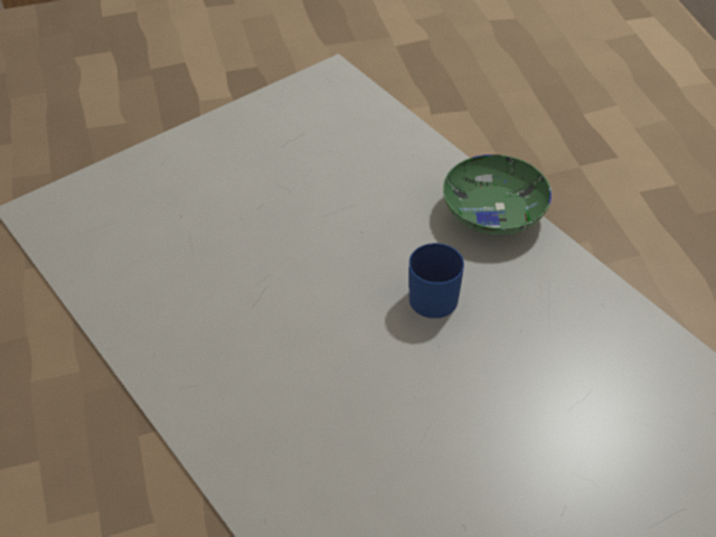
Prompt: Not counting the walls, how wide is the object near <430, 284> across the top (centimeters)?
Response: 4.1

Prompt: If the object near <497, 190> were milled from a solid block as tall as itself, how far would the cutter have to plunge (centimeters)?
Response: 2.2

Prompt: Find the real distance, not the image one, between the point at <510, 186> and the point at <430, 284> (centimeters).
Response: 16.8

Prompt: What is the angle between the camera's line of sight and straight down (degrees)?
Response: 42

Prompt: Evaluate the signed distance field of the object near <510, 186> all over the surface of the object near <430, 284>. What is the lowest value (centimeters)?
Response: 4.6

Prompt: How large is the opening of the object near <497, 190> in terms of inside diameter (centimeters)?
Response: 8.9

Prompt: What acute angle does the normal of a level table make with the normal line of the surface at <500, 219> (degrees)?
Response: 0

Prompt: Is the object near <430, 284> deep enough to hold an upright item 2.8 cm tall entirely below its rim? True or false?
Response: True

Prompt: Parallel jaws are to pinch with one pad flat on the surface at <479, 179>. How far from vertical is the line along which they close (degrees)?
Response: 40

